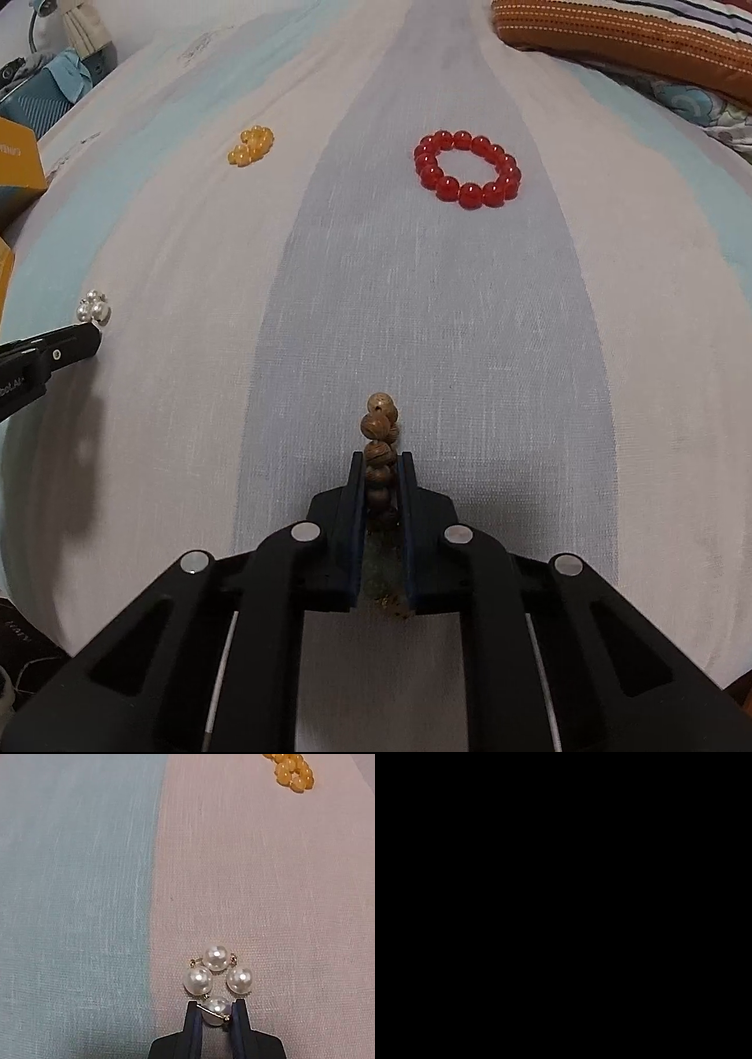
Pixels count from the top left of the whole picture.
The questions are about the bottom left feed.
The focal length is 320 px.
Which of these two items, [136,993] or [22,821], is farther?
[22,821]

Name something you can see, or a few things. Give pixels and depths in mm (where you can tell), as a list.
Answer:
- striped bed sheet (61, 830): 170 mm
- white pearl bracelet (217, 978)
- yellow bead bracelet (288, 767)

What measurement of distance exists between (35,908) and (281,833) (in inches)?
5.33

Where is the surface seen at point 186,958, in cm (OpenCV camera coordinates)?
(0.0, 2.2, 13.1)

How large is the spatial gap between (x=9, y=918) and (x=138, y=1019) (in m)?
0.082

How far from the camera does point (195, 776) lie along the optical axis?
19.8 cm

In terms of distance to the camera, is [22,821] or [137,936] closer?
[137,936]

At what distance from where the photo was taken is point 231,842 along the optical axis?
0.166m

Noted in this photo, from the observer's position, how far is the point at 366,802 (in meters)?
0.195

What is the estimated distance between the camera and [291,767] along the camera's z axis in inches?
8.06

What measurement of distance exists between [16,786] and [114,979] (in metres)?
0.170

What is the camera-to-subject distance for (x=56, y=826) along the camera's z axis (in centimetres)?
17.2

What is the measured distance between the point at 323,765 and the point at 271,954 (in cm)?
17.2

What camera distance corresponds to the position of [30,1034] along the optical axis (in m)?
0.113

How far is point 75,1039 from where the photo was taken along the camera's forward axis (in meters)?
0.113

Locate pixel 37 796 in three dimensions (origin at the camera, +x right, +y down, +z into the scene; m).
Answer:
(-0.102, -0.076, 0.190)

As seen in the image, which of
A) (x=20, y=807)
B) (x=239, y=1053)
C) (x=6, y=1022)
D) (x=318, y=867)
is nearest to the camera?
(x=239, y=1053)

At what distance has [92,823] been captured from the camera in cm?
17.2
